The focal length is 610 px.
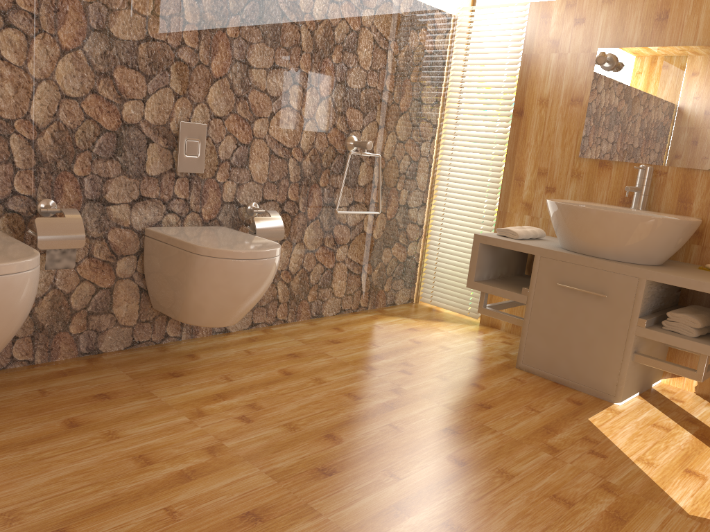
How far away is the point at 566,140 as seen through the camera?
123 inches

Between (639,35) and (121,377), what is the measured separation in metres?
2.69

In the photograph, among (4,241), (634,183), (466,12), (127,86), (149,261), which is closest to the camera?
(4,241)

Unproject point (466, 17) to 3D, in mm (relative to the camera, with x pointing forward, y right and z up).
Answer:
(3571, 646, 1444)

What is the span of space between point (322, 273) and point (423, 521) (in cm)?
176

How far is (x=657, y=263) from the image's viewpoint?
8.36ft

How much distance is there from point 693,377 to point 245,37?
223 cm

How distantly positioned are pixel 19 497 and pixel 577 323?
2112 millimetres

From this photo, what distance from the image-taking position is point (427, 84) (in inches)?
136

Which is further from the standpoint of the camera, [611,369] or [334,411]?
[611,369]

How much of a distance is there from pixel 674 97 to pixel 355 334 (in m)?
1.83

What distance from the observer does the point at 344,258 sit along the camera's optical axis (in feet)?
10.7

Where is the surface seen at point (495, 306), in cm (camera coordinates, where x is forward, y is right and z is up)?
(305, 70, -20)

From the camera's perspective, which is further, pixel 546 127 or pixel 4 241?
pixel 546 127

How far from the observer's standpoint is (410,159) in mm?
3489

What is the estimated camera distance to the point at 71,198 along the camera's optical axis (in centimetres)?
219

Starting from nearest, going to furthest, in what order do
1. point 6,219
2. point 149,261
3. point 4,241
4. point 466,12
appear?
point 4,241 < point 6,219 < point 149,261 < point 466,12

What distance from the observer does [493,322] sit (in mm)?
3473

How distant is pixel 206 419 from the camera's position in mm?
1984

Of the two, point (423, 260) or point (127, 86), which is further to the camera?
point (423, 260)

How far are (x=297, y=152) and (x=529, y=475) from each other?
1.75m

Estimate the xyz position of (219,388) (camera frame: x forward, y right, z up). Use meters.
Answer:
(2.23, -0.49, -0.45)

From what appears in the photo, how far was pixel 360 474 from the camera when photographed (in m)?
1.76
